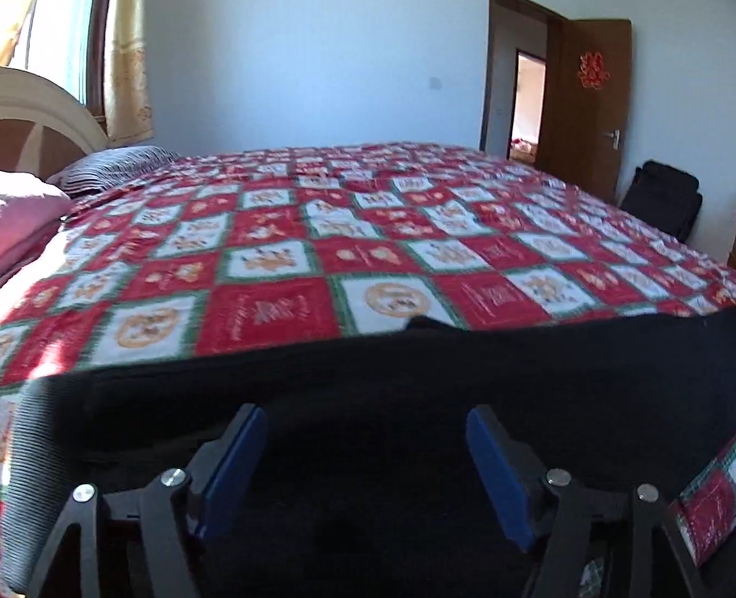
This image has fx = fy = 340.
Q1. What's the depth to point [208, 411]?
[a] 53.8 cm [b] 34.4 cm [c] 22.0 cm [d] 14.1 cm
A1. [d]

Q2. What's the depth to point [518, 373]?
[a] 35.4 cm [b] 17.5 cm [c] 145.4 cm [d] 71.8 cm
A2. [b]

Q3. What's the depth to point [113, 319]?
[a] 10.6 cm [b] 21.7 cm [c] 90.1 cm [d] 44.2 cm
A3. [b]

Q4. What's the depth to point [550, 359]?
[a] 36.4 cm [b] 18.5 cm [c] 9.4 cm
A4. [b]

Q5. What's the depth to point [540, 70]?
[a] 515.1 cm [b] 355.7 cm
A5. [b]

